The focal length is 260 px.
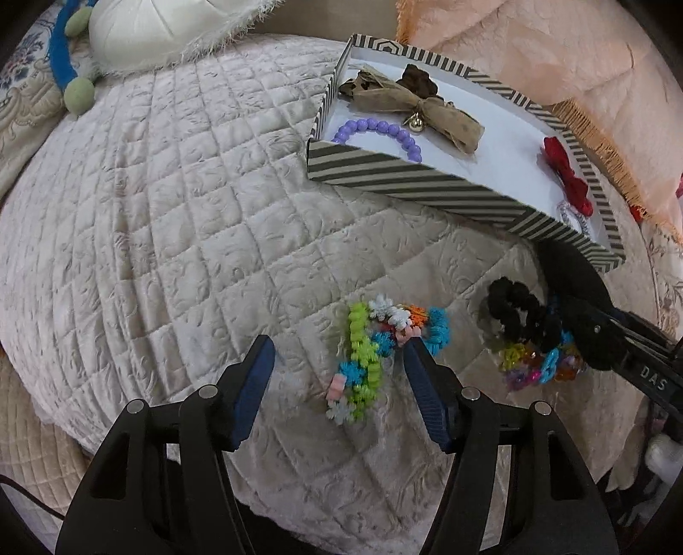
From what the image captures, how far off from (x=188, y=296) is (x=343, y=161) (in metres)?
0.114

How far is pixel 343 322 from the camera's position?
0.428ft

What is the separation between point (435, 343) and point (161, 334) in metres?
0.143

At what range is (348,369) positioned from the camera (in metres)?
0.113

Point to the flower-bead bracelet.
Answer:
(371, 346)

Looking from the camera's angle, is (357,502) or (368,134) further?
(368,134)

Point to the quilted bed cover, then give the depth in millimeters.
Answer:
(179,222), 140 millimeters

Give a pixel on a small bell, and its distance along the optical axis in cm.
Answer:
(415, 124), 18.2 cm

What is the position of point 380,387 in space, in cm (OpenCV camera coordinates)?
(2.1, 5.3, 12.0)

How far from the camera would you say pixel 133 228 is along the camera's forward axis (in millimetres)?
133

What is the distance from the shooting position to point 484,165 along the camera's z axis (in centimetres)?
19.0

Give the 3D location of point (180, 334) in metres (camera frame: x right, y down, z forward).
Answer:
(-0.082, 0.029, 0.118)

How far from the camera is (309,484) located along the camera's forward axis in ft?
0.330

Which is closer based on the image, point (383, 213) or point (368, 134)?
point (383, 213)

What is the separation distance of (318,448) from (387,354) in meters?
0.057

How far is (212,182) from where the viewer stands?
0.504 feet

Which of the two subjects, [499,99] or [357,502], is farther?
[499,99]

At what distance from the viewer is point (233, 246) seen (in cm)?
13.9

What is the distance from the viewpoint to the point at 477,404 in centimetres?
6.7

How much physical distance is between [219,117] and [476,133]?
0.220m
